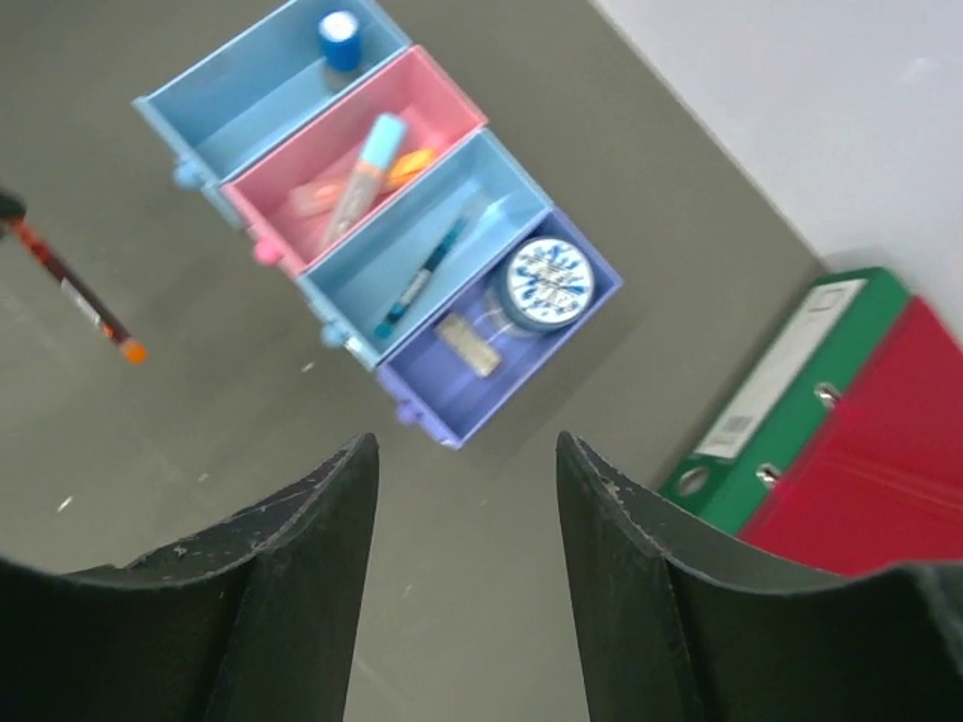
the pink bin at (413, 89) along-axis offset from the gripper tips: 37.3 cm
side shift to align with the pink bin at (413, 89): left by 4.7 cm
